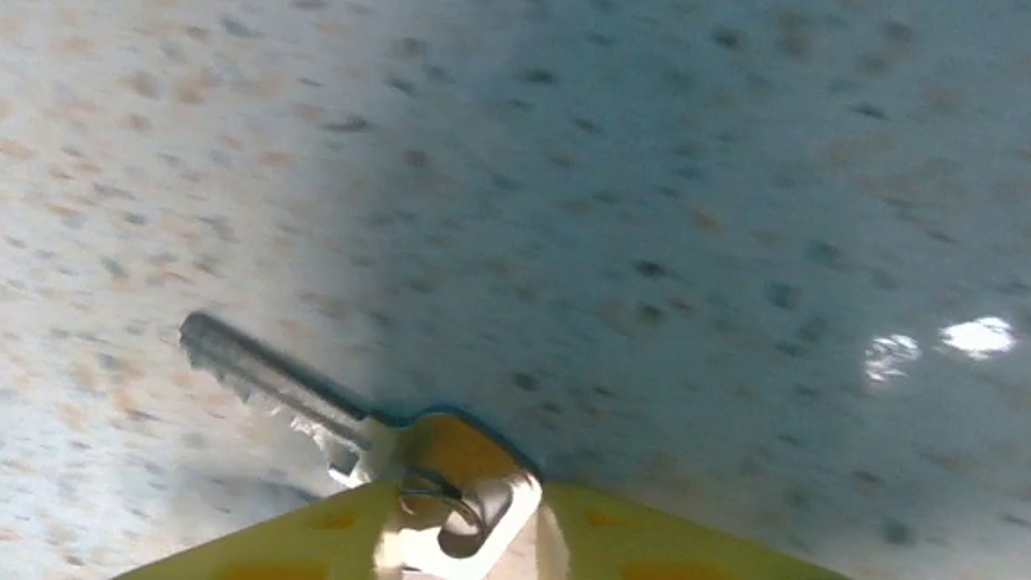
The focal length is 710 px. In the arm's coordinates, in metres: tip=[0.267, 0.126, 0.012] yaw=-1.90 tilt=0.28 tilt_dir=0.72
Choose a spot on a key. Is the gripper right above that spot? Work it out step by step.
Key: pixel (268, 379)
Where the gripper would land: (471, 510)
Error right in the picture ≈ -0.029 m
Error up in the picture ≈ 0.016 m
Picture right, in the arm's axes = (cos(yaw), sin(yaw)) = (cos(-1.90), sin(-1.90)) = (-0.323, -0.946)
Picture up, in the arm's axes = (-sin(yaw), cos(yaw)) = (0.946, -0.323)
Move = error right × picture right + error up × picture up = -0.029 × (-0.323, -0.946) + 0.016 × (0.946, -0.323) = (0.025, 0.022) m
Goal = tip + move = (0.267, 0.126) + (0.025, 0.022) = (0.292, 0.148) m
Length of the move = √(0.025² + 0.022²) = 0.033 m
Lined up (within 0.02 m)? 0.033 ≥ 0.02, so no
